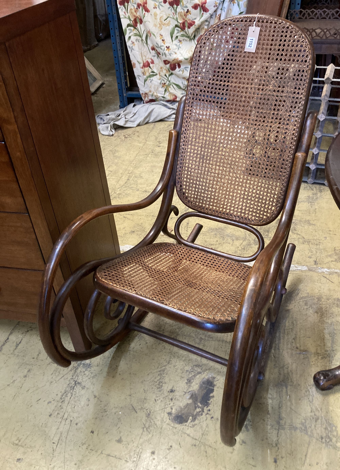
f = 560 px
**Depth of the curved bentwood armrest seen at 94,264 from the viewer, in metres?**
1.50 metres or so.

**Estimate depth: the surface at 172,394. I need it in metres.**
It's roughly 1.59 metres from the lens.

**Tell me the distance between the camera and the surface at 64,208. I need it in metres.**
1.55 metres from the camera.

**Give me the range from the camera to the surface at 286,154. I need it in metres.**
About 1.50 metres.

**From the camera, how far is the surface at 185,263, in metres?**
About 1.55 metres.

